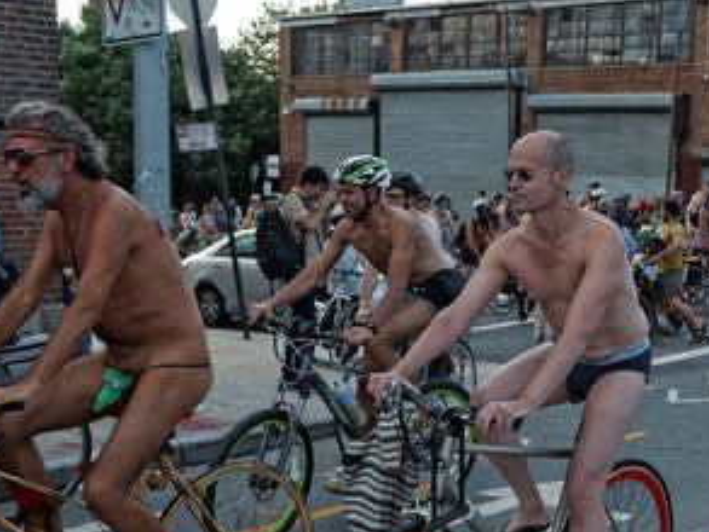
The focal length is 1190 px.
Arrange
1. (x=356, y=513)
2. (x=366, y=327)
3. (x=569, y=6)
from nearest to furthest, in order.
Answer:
(x=356, y=513) → (x=366, y=327) → (x=569, y=6)

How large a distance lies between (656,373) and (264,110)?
147 feet

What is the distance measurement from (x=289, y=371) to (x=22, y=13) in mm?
7078

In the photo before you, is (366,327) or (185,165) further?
(185,165)

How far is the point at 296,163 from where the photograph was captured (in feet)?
159

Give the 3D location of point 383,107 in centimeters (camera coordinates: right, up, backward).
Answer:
(115, 587, -4507)

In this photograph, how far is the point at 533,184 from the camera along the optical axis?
163 inches

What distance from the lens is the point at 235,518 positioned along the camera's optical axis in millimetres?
5093

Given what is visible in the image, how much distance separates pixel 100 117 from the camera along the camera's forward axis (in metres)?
49.3

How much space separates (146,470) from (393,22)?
135 feet

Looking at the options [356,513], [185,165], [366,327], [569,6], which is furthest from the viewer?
[185,165]

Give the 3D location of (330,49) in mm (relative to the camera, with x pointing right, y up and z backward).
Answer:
(-825, 8278, -46982)

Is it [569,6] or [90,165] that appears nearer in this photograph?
[90,165]

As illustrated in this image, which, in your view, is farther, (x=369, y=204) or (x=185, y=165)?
(x=185, y=165)

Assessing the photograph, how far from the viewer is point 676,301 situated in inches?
564

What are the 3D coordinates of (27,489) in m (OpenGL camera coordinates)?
(-1.18, -0.82, -4.53)

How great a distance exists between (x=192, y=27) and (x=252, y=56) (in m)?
52.1

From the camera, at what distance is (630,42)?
36.5 meters

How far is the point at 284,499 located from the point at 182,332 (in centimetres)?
122

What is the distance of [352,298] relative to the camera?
10192mm

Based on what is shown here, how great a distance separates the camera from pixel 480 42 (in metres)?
41.2

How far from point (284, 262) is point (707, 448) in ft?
15.6

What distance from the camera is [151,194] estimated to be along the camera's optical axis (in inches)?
373
